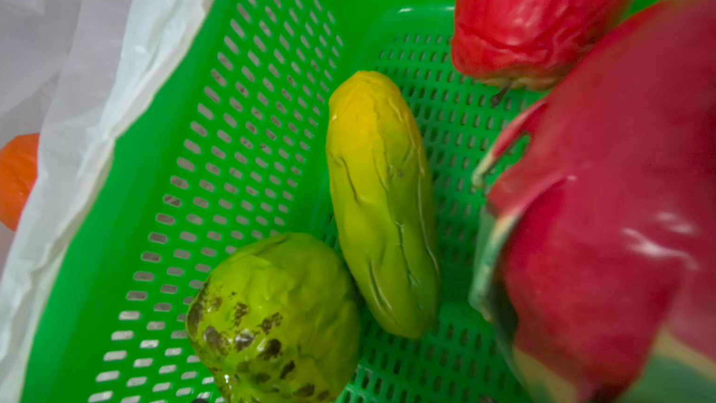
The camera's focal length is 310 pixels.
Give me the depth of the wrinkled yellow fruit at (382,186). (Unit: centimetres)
13
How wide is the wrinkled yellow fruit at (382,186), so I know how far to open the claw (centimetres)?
4
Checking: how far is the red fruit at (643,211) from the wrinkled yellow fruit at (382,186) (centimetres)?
8
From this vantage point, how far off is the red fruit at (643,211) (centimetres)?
7
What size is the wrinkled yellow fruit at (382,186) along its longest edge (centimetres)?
11
